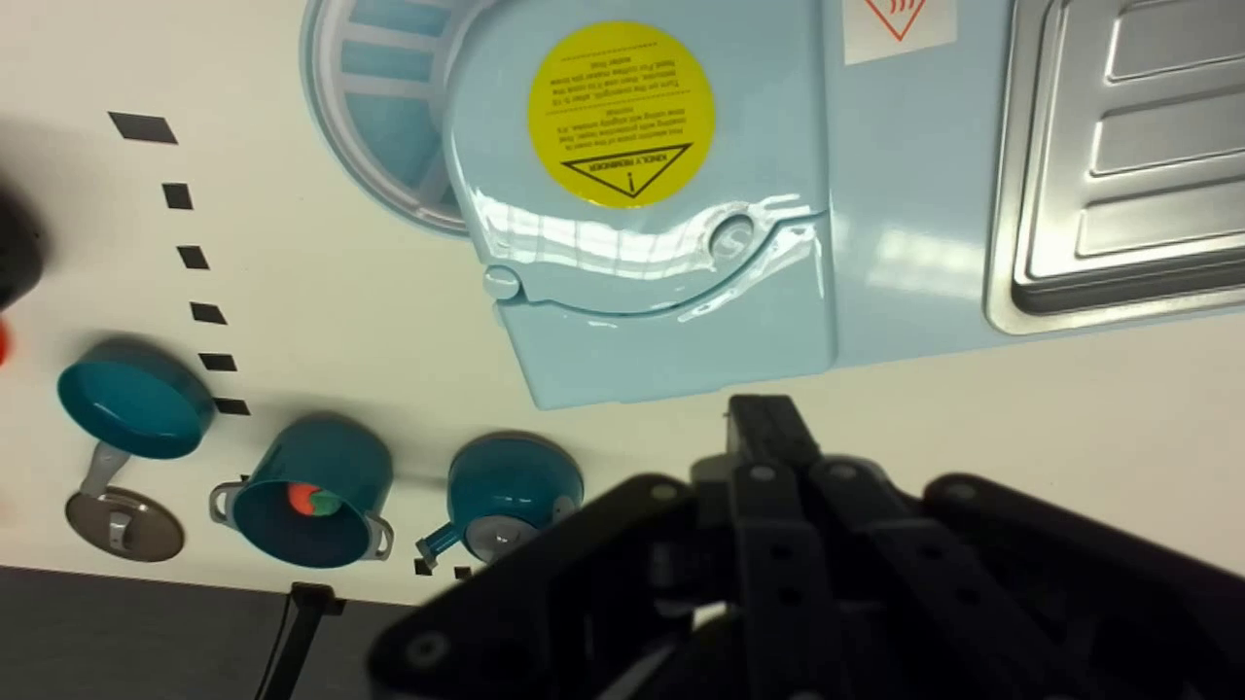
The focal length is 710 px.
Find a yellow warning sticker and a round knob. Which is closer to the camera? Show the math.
Yellow warning sticker: at (622, 115), depth: about 24.4 cm
Round knob: at (502, 282), depth: about 28.8 cm
Comparison: 24.4 < 28.8
Answer: yellow warning sticker
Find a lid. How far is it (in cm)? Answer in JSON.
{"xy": [126, 525], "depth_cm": 70.1}
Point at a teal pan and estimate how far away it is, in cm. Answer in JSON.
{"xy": [135, 401], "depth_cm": 60.4}
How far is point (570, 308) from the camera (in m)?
0.29
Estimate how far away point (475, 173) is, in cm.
26.3
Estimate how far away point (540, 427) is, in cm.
62.1
